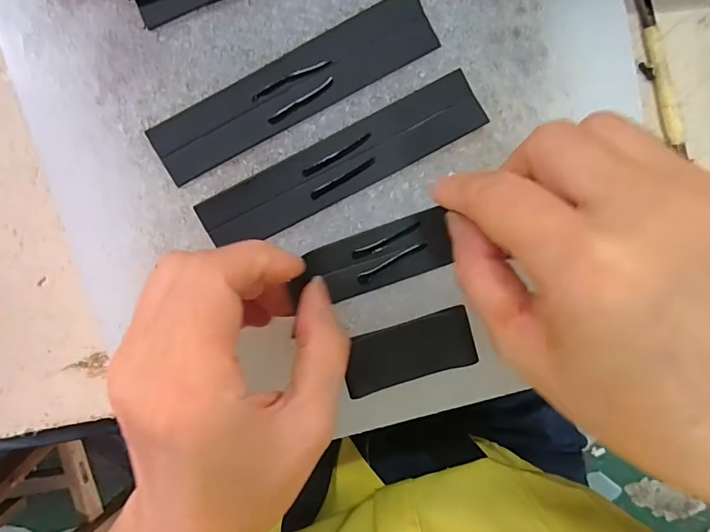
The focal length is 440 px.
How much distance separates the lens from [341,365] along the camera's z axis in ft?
0.534

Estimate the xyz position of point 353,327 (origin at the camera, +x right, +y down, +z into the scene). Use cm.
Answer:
(-0.1, 2.8, 19.7)

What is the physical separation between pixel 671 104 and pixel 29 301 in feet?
1.048

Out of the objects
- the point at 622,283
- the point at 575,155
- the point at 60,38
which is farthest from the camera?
the point at 60,38

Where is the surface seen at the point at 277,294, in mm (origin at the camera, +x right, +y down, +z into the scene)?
(-29, 11, 164)

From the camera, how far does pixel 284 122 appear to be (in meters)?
0.186

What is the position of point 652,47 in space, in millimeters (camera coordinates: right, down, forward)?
(137, -100, 209)

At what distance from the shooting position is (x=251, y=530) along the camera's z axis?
0.500 feet

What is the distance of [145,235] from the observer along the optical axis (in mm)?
187

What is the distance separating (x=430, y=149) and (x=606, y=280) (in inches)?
3.97

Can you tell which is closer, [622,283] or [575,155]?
[622,283]

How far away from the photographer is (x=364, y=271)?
7.65 inches

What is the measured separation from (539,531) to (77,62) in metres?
0.295

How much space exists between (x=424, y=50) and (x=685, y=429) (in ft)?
0.530

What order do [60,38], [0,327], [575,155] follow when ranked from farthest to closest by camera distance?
[0,327] → [60,38] → [575,155]

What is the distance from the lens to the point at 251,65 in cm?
18.4

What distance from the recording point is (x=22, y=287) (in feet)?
0.678

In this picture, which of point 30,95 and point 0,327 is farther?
point 0,327

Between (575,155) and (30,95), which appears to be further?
(30,95)

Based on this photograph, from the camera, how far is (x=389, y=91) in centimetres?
18.9

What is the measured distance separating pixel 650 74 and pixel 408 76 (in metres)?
0.118

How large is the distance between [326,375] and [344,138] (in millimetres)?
100

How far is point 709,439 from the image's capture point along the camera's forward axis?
0.117m
